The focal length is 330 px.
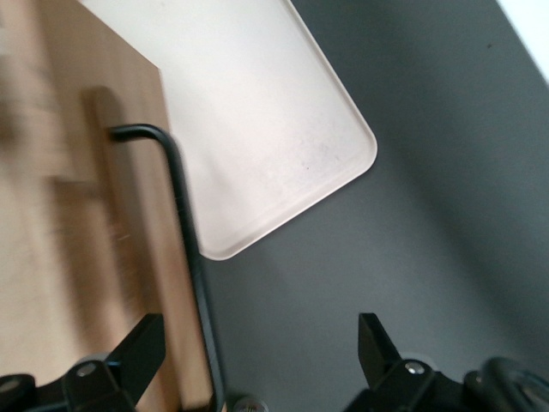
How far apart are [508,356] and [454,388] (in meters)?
0.478

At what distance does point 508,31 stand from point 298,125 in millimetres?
277

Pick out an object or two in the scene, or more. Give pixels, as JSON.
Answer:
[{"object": "black wire handle", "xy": [185, 240]}]

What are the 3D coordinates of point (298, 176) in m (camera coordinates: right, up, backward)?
(0.027, 0.039, -0.434)

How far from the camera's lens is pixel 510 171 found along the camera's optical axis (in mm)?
422

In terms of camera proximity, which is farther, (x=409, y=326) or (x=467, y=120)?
(x=409, y=326)

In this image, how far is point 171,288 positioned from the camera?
207mm

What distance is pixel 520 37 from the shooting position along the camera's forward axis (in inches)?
15.72

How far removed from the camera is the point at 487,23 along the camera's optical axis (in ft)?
1.308

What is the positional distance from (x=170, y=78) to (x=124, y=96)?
0.245 meters

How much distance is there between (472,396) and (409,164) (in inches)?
14.68

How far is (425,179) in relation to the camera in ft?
1.403

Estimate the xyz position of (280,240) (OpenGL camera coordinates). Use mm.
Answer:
(3, -46, -446)

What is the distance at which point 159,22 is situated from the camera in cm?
41.4

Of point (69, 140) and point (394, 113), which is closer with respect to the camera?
point (69, 140)

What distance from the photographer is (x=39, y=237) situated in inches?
5.07

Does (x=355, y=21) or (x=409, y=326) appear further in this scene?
(x=409, y=326)

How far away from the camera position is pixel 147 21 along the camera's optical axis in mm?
414
